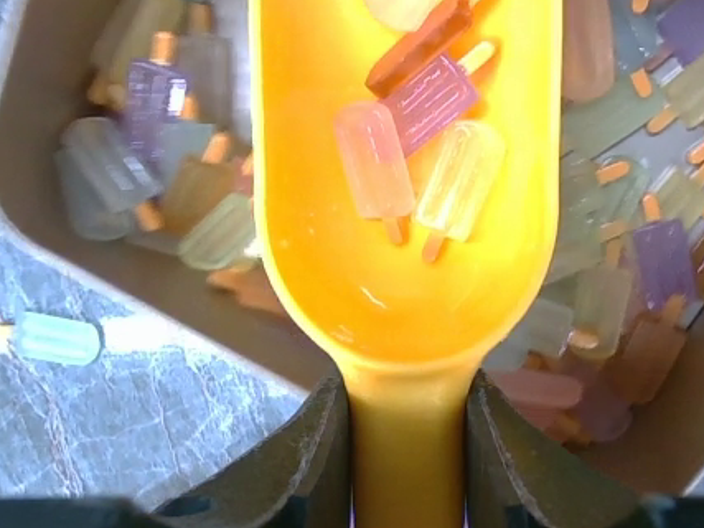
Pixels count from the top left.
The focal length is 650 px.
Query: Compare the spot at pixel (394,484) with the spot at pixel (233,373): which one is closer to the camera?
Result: The spot at pixel (394,484)
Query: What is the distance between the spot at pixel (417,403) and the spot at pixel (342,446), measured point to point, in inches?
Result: Roughly 0.6 inches
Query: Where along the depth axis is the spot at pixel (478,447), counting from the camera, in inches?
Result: Roughly 4.1 inches
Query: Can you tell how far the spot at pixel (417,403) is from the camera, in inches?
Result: Roughly 4.5 inches
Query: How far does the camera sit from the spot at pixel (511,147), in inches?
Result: Roughly 5.1 inches
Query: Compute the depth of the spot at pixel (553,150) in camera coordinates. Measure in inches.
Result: Roughly 4.7 inches
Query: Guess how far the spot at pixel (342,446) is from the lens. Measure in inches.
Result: Roughly 4.4 inches
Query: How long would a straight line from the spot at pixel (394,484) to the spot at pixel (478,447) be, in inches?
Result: Roughly 0.8 inches
